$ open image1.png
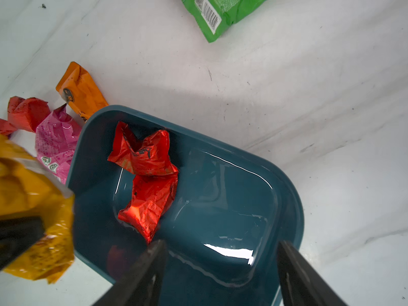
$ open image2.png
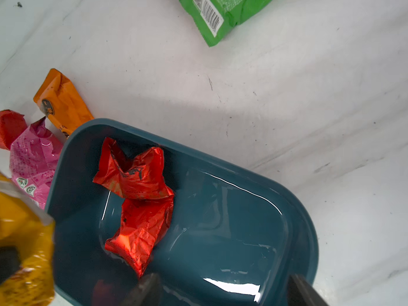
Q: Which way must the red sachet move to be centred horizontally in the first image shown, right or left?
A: right
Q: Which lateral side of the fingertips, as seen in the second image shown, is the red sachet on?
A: left
